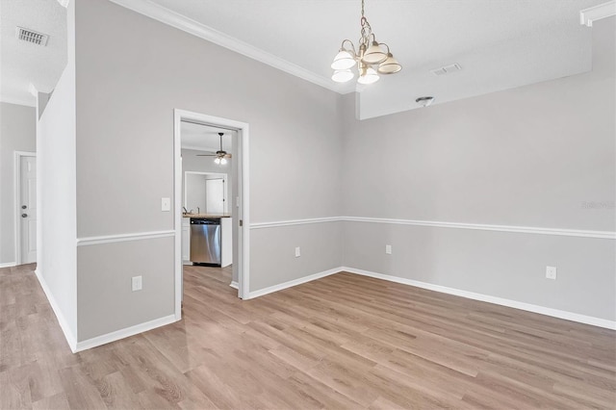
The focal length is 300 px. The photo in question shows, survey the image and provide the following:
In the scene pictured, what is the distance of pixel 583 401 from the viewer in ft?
6.10

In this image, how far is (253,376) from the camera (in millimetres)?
2123

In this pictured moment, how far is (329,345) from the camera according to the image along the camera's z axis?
2574 mm

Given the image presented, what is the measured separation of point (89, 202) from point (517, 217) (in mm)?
4327

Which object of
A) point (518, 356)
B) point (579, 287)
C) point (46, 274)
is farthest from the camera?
point (46, 274)

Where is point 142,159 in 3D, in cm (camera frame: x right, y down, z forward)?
(-156, -43, 284)

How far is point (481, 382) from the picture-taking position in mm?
2049

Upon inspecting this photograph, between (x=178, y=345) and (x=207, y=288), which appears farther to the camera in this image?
(x=207, y=288)

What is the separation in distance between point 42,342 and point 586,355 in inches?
178

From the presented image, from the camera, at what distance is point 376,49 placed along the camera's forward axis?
2039 millimetres

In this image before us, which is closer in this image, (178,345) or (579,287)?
(178,345)

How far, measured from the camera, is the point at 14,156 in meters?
5.32

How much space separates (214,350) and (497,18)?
4089 millimetres

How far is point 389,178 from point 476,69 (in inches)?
70.8

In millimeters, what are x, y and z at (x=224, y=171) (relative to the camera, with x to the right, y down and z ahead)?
(-2820, -1125, 10195)

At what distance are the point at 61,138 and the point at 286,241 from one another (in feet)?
8.89

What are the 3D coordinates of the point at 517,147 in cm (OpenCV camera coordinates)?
(238, -65, 343)

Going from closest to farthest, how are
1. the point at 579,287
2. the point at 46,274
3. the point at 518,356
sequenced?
1. the point at 518,356
2. the point at 579,287
3. the point at 46,274

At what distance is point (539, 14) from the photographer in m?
2.93

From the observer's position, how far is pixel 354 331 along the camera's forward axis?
9.29 feet

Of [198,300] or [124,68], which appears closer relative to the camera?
[124,68]

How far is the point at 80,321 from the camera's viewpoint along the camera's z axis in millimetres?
2477

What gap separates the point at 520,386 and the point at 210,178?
9932 millimetres
